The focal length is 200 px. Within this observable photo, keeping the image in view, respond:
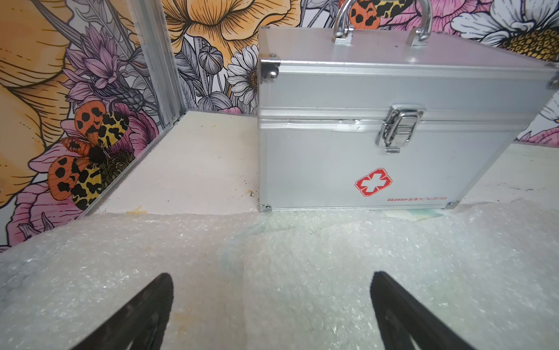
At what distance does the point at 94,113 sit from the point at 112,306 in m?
0.266

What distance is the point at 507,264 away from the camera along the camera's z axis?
20.8 cm

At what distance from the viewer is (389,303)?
0.294ft

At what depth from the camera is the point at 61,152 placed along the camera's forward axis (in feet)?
0.838

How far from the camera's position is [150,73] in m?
0.376

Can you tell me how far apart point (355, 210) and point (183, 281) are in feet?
0.628

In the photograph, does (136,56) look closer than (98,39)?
No

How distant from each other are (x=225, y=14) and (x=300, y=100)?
12.21 inches

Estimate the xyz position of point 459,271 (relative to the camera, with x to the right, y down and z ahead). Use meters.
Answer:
(0.173, 0.086, 0.200)

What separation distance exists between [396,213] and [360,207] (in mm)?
45

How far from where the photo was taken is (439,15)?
32.6 cm

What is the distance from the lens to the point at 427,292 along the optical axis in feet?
0.606

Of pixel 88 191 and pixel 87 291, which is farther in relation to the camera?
pixel 88 191

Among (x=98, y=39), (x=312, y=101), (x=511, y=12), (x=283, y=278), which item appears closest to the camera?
(x=312, y=101)

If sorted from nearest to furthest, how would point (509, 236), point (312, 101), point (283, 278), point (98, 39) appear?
1. point (312, 101)
2. point (283, 278)
3. point (509, 236)
4. point (98, 39)

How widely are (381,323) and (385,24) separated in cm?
40.4

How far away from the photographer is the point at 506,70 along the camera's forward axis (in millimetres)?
156

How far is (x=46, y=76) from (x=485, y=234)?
528 mm

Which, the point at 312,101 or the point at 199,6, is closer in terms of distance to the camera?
the point at 312,101

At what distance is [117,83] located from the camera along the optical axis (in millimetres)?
324

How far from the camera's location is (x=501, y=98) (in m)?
0.166

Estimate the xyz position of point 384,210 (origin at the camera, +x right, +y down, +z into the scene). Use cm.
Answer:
(12.6, 3.9, 24.9)

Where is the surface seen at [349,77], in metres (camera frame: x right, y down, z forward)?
(0.052, -0.068, 0.152)
